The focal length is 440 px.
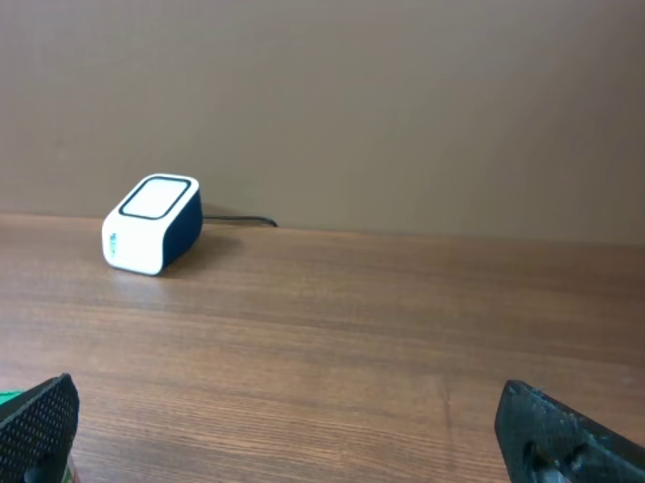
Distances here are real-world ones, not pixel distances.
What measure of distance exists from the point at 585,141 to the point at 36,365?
649mm

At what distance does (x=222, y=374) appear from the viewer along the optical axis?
36.4 centimetres

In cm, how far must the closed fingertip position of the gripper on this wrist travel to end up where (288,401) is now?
26.1

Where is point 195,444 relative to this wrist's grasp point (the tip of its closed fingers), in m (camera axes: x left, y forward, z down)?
(0.081, 0.204, 0.108)

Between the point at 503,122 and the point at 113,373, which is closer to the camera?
the point at 113,373

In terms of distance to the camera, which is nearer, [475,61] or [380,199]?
[475,61]

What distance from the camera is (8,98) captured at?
591 millimetres

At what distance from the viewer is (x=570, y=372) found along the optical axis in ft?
1.258

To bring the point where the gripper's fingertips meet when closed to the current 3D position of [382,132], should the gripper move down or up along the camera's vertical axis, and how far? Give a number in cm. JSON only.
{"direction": "up", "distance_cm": 17.7}

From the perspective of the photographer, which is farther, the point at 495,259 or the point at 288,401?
the point at 495,259

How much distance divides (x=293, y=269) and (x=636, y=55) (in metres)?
0.456

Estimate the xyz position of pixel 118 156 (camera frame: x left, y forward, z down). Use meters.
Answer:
(0.300, 0.619, -0.126)

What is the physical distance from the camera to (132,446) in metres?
0.294

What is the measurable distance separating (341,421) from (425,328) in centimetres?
14.7

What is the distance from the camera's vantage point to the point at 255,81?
55.5 cm

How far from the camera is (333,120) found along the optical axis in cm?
57.1

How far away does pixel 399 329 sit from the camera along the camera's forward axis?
1.409ft

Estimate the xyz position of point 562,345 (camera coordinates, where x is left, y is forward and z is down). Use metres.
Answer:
(-0.218, 0.415, 0.095)

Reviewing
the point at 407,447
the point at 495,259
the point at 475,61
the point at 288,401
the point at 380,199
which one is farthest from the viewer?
the point at 380,199

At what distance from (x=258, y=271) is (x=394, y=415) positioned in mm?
251

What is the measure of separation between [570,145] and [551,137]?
2.6 centimetres

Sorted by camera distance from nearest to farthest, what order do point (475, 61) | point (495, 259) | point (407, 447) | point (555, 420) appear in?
point (555, 420)
point (407, 447)
point (475, 61)
point (495, 259)

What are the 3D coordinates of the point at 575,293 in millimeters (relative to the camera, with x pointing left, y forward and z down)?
(-277, 500, 57)

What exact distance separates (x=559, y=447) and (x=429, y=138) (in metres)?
0.532

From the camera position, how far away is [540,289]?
506mm

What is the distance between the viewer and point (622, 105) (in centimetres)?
53.7

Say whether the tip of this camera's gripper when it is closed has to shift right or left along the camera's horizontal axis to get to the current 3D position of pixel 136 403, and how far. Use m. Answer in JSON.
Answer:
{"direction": "left", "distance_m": 0.138}
